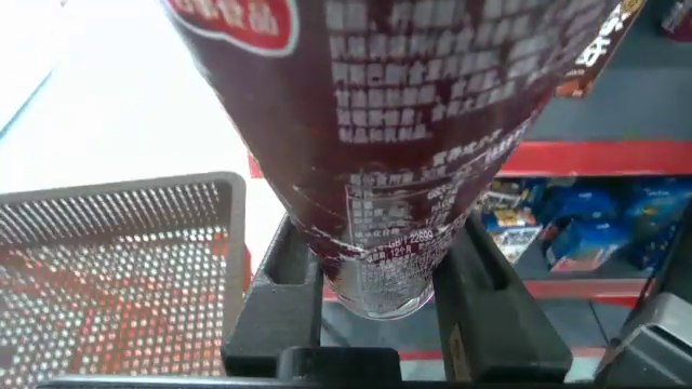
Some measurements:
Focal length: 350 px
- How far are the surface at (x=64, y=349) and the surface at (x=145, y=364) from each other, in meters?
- 0.093m
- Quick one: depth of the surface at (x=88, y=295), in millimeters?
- 428mm
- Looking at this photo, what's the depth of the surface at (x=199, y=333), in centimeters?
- 41.3cm
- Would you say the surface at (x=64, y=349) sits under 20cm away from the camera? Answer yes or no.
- no
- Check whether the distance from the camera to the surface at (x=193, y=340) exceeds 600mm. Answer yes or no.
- no
